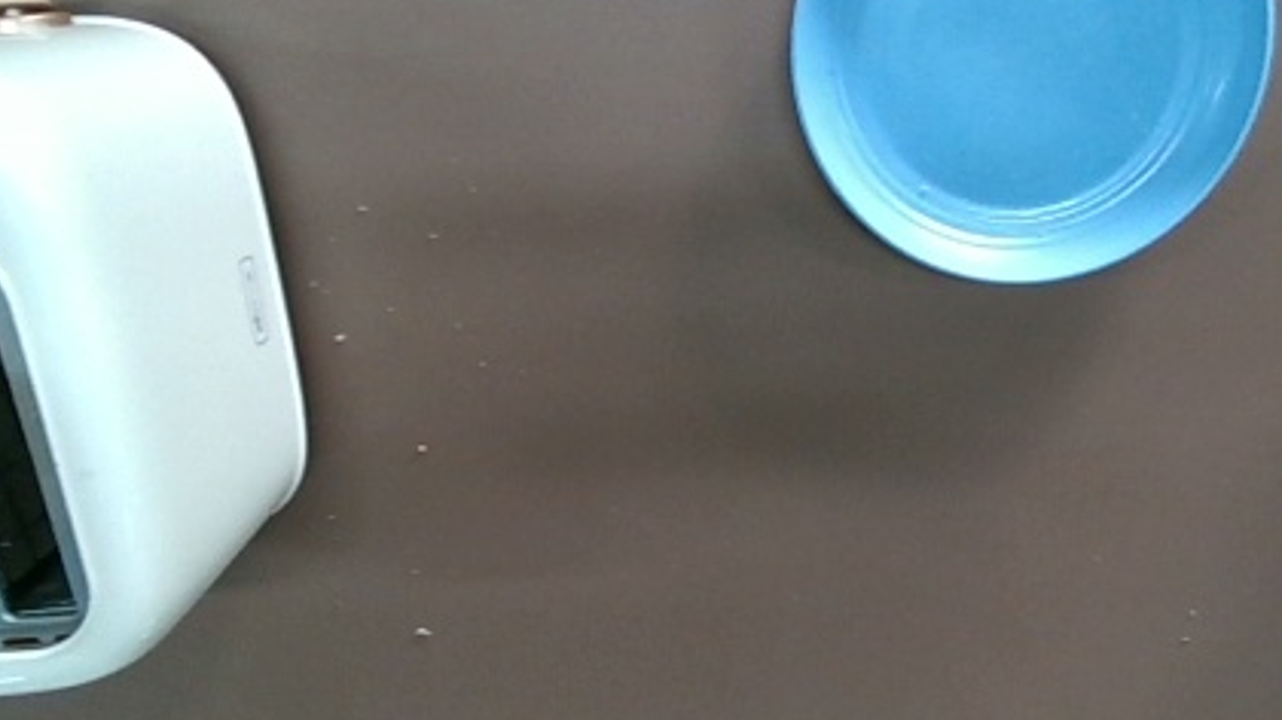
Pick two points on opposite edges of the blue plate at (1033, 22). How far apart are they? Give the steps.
Physical span ≈ 19.6 cm
Edges: (795, 36), (1274, 36)
Span in the image = 1274 - 795 = 479 px
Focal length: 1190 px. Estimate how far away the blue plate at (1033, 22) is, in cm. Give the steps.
Distance = focal length × physical span / span in the image = 1190 × 19.6 / 479 = 48.7 cm
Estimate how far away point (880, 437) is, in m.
0.57
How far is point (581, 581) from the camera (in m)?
0.59
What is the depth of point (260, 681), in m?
0.60
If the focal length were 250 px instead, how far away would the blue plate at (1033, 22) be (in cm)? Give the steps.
Distance = focal length × physical span / span in the image = 250 × 19.6 / 479 = 10.2 cm
